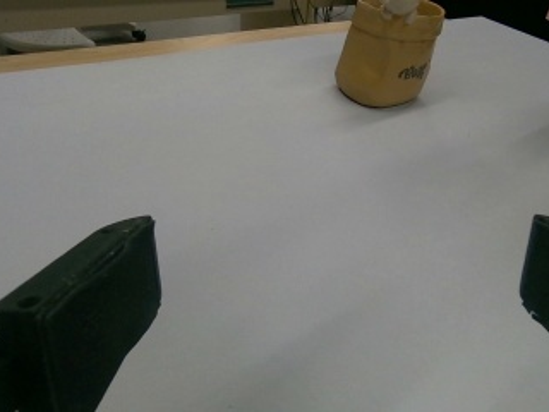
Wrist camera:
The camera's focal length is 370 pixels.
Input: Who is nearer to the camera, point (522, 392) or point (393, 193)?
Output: point (522, 392)
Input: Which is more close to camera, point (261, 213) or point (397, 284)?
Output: point (397, 284)
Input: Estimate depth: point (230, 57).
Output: 393 millimetres
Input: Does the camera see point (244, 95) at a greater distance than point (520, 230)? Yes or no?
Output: yes
